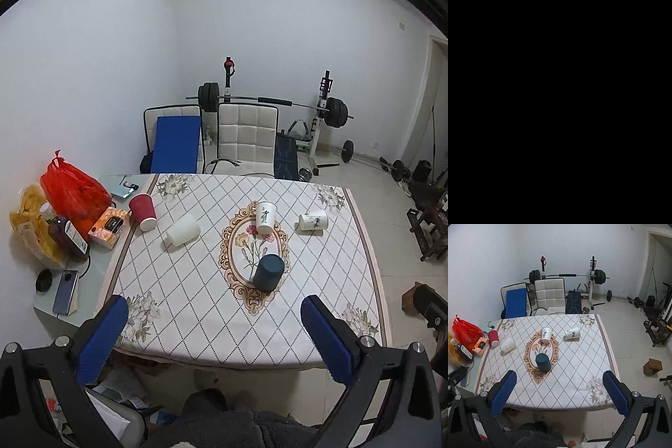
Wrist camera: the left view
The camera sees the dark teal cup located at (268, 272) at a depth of 47.7 cm.
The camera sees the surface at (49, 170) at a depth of 50.3 cm.
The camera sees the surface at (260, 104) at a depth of 122.7 cm.
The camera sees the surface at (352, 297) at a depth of 52.2 cm.
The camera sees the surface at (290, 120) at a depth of 218.9 cm.
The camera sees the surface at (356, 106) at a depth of 190.9 cm.
